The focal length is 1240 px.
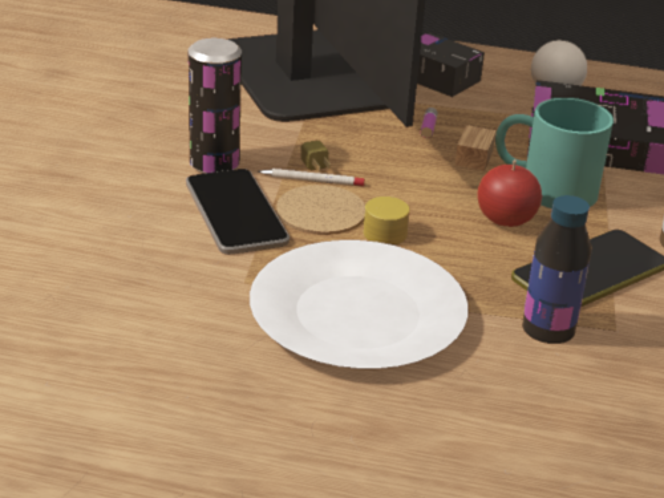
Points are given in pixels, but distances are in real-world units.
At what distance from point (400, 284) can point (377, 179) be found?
0.655 feet

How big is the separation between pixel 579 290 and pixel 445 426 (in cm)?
17.7

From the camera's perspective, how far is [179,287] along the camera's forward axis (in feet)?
3.669

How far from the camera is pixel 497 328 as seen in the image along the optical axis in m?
1.091

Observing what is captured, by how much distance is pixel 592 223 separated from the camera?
49.17 inches

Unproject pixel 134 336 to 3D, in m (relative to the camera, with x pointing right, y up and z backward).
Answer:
(-0.167, -0.074, -1.055)

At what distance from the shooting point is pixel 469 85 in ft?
4.910

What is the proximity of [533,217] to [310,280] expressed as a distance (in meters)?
0.245

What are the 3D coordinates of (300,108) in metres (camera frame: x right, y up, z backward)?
(-0.035, 0.160, -1.407)

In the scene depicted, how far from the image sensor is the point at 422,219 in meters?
1.238

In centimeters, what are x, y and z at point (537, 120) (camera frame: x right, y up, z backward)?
(20.6, 13.0, -124.5)

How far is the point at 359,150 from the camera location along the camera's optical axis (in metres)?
1.351

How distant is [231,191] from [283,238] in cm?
9.9

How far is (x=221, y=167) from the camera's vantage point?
1282mm

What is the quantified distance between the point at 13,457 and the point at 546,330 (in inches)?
17.83

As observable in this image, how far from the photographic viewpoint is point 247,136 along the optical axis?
1366mm

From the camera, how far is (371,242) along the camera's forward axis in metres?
1.167
